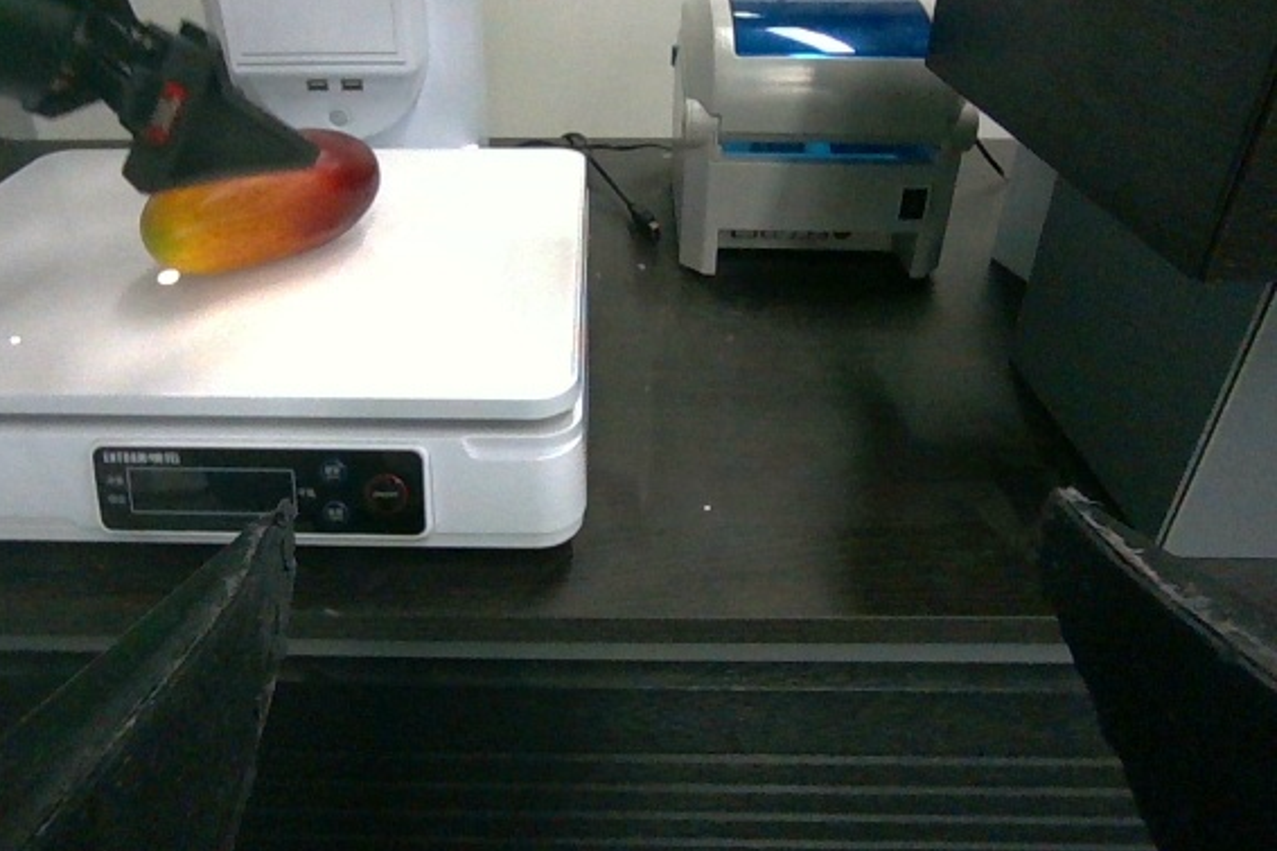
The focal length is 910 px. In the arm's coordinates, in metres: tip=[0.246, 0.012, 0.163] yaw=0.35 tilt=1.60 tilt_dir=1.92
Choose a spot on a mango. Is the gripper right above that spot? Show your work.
Mango: at (260, 206)
Going straight down, the gripper lands: below the image
Offset right in the image ~ -0.153 m
Offset up in the image ~ 0.299 m
Image right, in the arm's axes = (cos(yaw), sin(yaw)) = (cos(0.35), sin(0.35)) = (0.939, 0.343)
Image up, in the arm's axes = (-sin(yaw), cos(yaw)) = (-0.343, 0.939)
Move = offset right * image right + offset up * image up = -0.153 * (0.939, 0.343) + 0.299 * (-0.343, 0.939) = (-0.246, 0.228) m
New position = tip + move = (0.246, 0.012) + (-0.246, 0.228) = (0.000, 0.240) m
Length of the move = sqrt((-0.246)**2 + 0.228**2) = 0.335 m
Lined up (within 0.02 m)? 0.335 >= 0.02, so no
